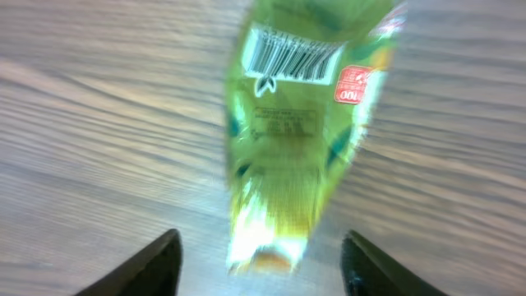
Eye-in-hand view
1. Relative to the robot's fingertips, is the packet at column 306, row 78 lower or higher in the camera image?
The packet at column 306, row 78 is higher in the camera image.
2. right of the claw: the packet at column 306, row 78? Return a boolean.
True
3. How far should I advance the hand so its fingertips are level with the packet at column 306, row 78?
29 mm along the approach axis.
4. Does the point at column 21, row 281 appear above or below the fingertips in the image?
The point at column 21, row 281 appears below the fingertips in the image.
